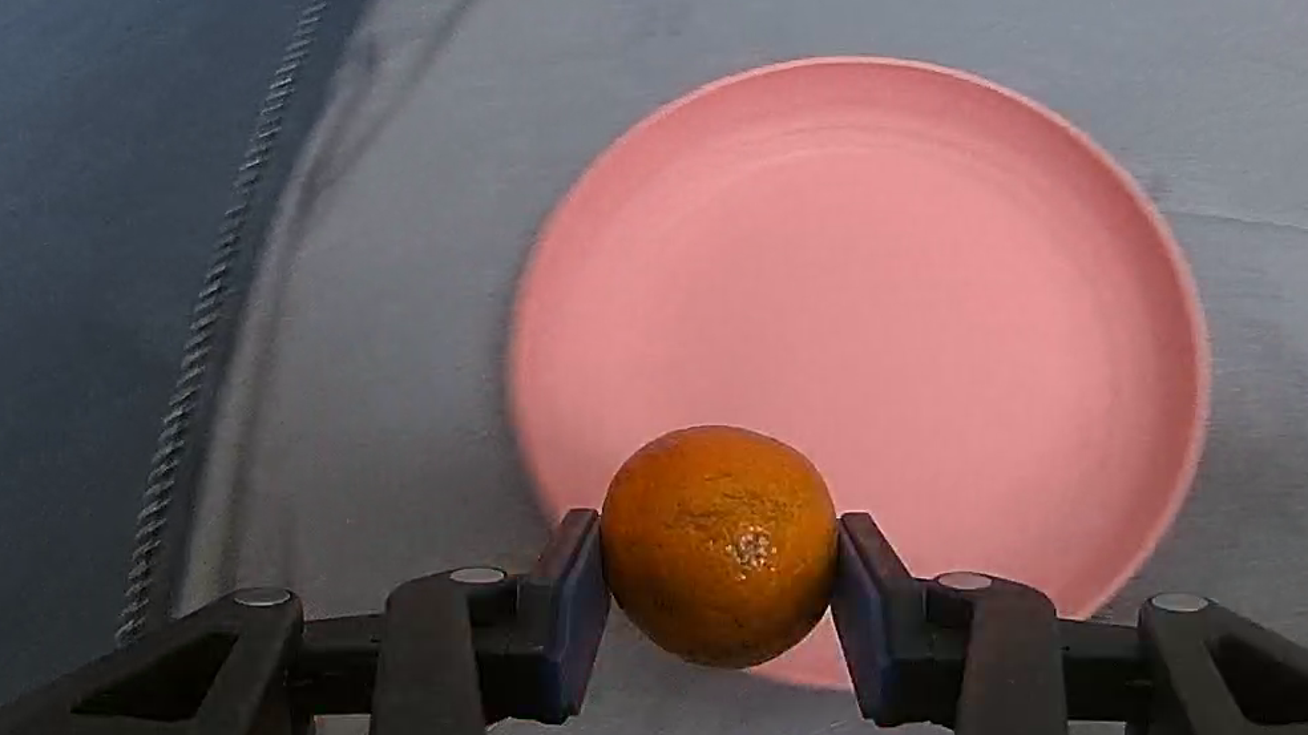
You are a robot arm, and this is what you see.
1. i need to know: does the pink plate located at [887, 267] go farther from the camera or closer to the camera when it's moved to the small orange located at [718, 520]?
Closer
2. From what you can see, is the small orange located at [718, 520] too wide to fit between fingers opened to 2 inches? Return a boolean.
False
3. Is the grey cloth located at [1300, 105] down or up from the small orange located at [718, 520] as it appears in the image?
Up
